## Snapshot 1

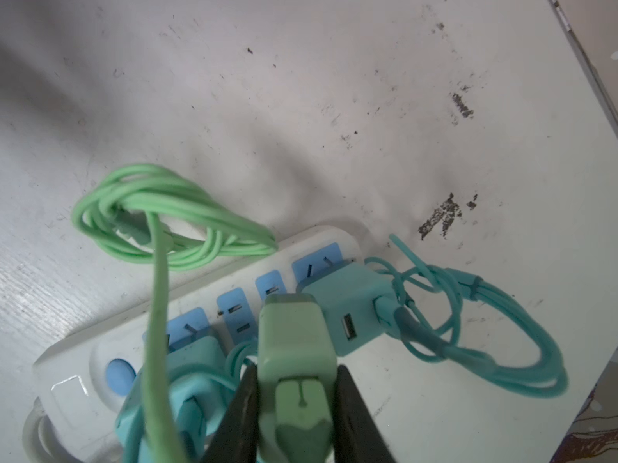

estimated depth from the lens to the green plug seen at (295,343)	0.084 m.
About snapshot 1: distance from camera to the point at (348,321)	0.124 m.
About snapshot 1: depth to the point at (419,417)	0.239 m.
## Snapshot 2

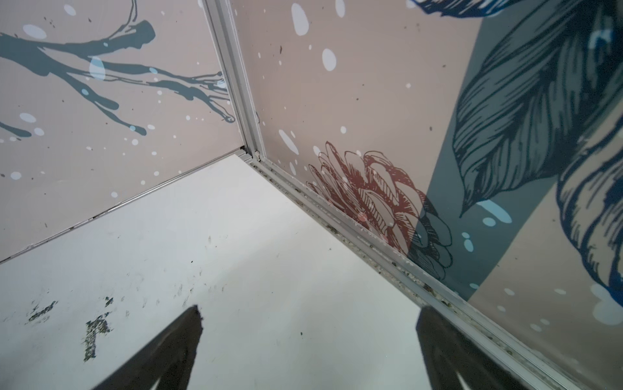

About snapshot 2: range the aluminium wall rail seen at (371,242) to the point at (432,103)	0.218 m.
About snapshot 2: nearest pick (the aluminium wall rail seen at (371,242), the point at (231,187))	The aluminium wall rail seen at (371,242).
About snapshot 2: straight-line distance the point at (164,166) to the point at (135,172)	0.051 m.
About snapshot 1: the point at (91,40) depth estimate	0.143 m.
